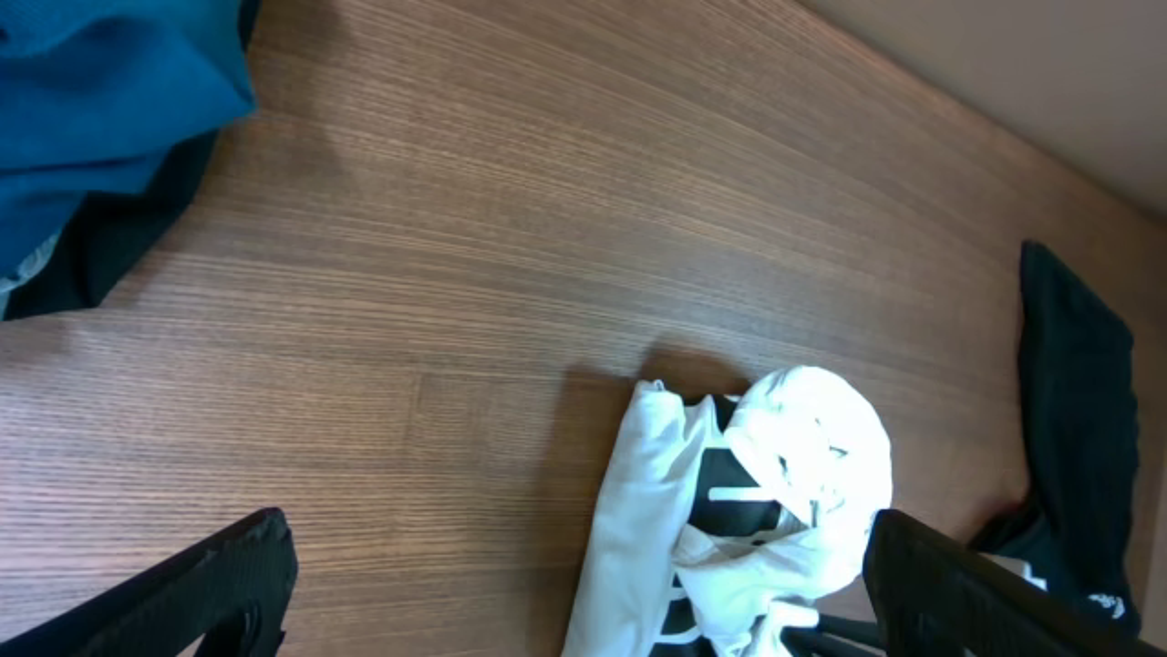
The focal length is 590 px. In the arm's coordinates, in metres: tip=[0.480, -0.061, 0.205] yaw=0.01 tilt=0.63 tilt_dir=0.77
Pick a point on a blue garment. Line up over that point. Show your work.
Blue garment: at (123, 70)
Where the gripper would land: (374, 384)
Gap right in the image: about -0.078 m
Gap up in the image: about 0.100 m
Image right, in the arm's axes = (cos(yaw), sin(yaw)) = (cos(0.01), sin(0.01)) = (1.000, 0.010)
Image up, in the arm's axes = (-sin(yaw), cos(yaw)) = (-0.010, 1.000)
Move = gap right * image right + gap up * image up = -0.078 * (1.000, 0.010) + 0.100 * (-0.010, 1.000) = (-0.079, 0.099) m
New position = tip + move = (0.480, -0.061) + (-0.079, 0.099) = (0.401, 0.038) m
Distance to move = sqrt((-0.079)^2 + 0.099^2) = 0.127 m
Lined up already (within 0.02 m)? 0.127 >= 0.02, so no
